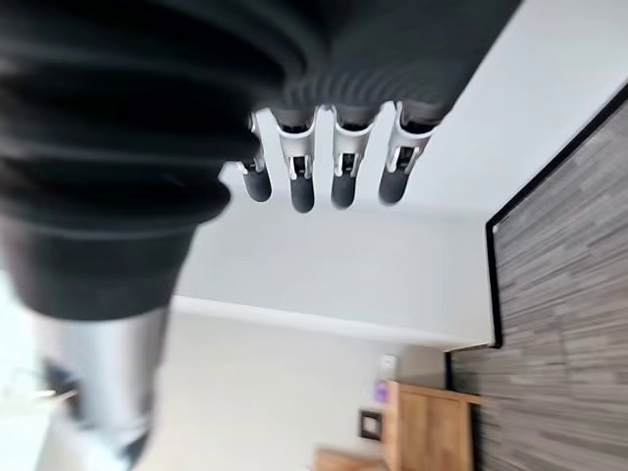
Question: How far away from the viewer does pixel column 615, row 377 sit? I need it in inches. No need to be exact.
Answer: 34 in

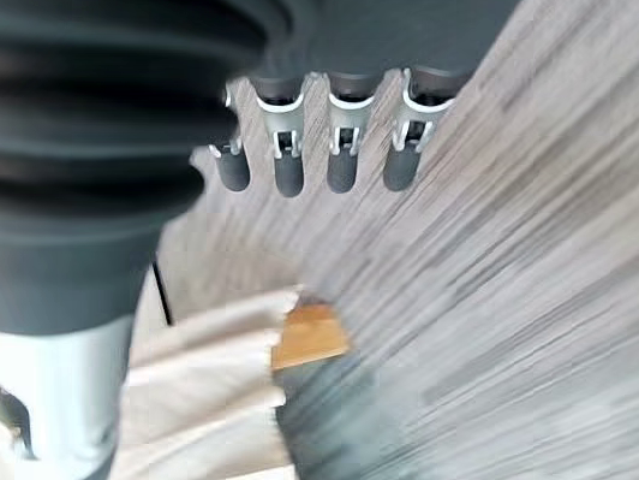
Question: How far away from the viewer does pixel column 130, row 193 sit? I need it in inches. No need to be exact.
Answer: 3 in

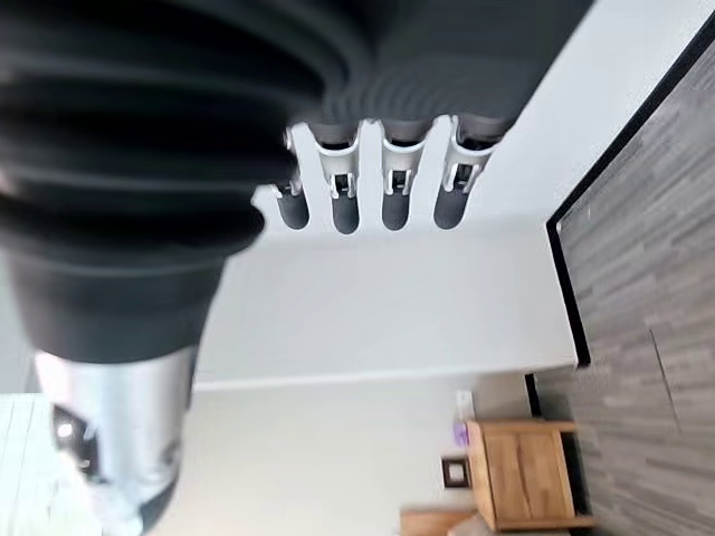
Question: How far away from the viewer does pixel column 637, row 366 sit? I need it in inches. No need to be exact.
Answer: 44 in

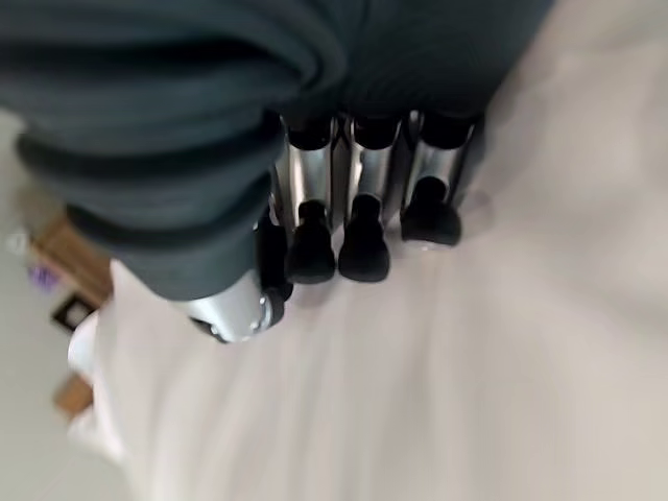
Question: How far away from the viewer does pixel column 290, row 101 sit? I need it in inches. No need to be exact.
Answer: 4 in

